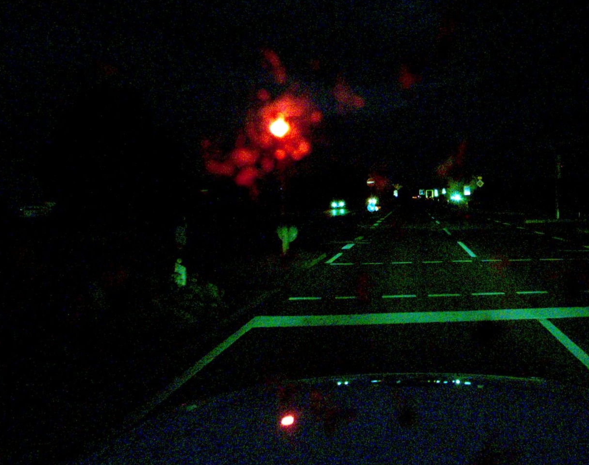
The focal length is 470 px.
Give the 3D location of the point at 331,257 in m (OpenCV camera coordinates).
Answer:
(0.97, 0.65, 12.21)

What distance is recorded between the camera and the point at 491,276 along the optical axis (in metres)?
8.24

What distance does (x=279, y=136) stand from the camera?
11930 millimetres

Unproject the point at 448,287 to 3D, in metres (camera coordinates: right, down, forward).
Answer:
(2.53, 0.91, 7.53)

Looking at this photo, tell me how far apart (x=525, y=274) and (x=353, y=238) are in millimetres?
10196

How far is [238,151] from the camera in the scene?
38.4m

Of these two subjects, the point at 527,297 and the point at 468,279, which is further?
the point at 468,279

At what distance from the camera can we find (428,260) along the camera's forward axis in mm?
10829

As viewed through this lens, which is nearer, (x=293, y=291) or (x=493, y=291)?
(x=493, y=291)

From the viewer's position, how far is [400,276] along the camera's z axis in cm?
904

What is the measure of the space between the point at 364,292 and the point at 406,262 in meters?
3.55

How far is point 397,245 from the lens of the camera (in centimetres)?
1458

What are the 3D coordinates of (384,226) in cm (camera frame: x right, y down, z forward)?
(481, -28, 2501)

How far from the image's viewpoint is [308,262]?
11.1 metres

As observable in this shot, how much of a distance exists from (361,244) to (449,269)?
20.3ft

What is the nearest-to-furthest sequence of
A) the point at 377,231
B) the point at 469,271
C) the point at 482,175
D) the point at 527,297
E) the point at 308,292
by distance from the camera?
the point at 527,297
the point at 308,292
the point at 469,271
the point at 377,231
the point at 482,175

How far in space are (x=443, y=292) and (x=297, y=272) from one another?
3625 mm

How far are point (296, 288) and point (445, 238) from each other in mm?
9749

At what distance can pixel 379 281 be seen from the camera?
8.54 metres

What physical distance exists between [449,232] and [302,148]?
9.63m

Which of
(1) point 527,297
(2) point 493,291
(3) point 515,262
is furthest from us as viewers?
(3) point 515,262

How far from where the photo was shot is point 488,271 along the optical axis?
8.90 meters

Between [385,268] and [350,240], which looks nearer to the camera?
[385,268]
